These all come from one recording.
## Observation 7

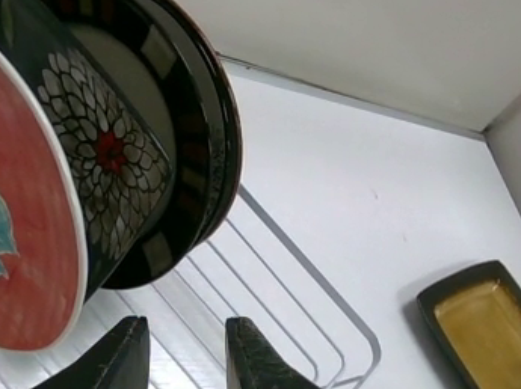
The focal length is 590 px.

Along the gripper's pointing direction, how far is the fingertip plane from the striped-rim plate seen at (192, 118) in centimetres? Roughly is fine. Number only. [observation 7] 21
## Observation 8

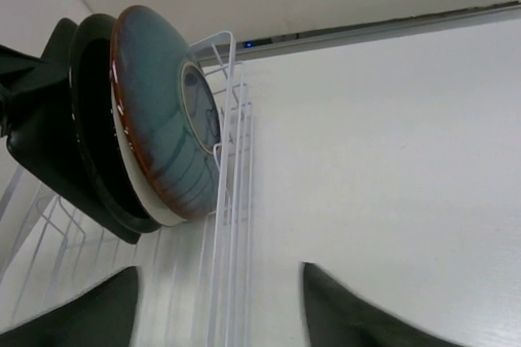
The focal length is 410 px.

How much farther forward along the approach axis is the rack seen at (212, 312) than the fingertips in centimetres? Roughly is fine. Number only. 11
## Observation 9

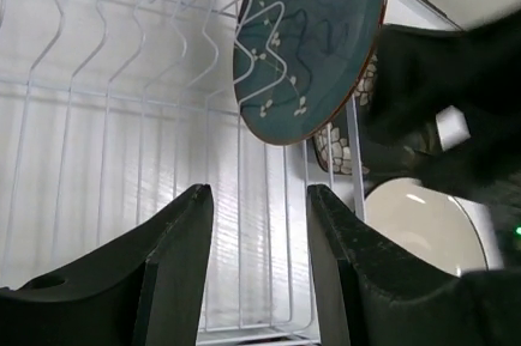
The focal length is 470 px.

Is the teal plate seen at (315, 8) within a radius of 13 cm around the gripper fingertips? no
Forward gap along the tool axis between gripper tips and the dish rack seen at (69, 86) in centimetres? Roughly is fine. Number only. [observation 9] 20
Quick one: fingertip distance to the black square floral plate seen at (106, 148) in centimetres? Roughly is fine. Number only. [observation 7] 23
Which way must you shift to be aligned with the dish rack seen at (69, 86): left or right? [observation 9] left
